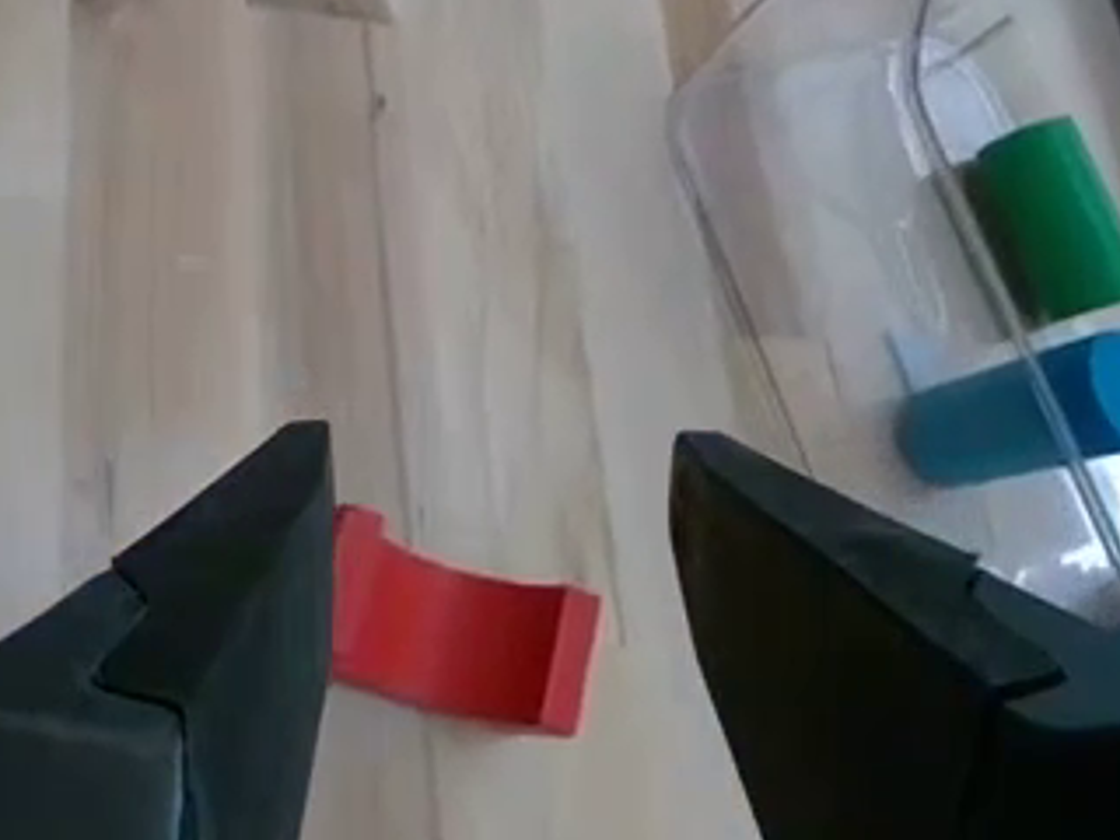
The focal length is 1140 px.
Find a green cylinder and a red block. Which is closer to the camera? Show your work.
Green cylinder: at (1069, 257), depth ~ 35.0 cm
Red block: at (463, 642), depth ~ 24.3 cm
Depths: 24.3 < 35.0
Answer: red block
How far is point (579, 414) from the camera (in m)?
0.288
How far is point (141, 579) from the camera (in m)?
0.073
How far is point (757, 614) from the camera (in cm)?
8.5
